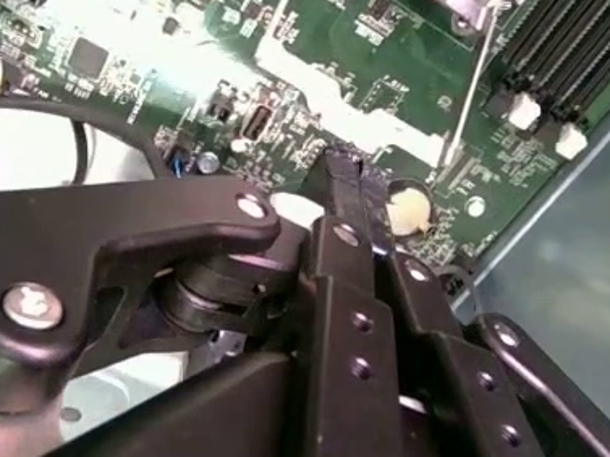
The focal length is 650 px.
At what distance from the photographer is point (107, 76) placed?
216 mm

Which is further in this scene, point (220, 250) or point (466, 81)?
point (466, 81)

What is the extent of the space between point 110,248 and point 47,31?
0.150 metres

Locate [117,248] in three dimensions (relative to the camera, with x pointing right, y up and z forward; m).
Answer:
(-0.026, -0.003, 0.088)

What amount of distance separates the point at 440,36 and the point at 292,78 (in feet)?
0.229

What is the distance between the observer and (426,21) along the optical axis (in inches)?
8.24

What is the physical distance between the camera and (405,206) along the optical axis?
0.237 m

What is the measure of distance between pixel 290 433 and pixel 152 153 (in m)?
0.153

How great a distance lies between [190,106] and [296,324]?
0.463ft

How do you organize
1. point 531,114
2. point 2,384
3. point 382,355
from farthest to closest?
point 531,114, point 382,355, point 2,384

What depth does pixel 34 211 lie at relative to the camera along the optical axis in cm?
8.4

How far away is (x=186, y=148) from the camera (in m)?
0.229

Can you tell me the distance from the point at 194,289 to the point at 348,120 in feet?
0.261

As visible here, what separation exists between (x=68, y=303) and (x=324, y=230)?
5.6cm

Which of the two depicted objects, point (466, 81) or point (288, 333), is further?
point (466, 81)

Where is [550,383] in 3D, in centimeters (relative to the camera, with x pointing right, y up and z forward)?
(4.2, -2.6, 11.0)

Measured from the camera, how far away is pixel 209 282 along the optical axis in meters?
0.107

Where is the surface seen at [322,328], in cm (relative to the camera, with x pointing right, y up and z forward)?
(0.2, -1.4, 8.8)

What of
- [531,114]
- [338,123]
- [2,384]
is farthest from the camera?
[531,114]

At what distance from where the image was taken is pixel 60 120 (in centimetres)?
23.6

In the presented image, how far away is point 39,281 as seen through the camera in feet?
0.242

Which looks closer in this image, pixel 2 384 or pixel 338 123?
pixel 2 384

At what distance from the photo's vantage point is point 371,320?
9.6cm
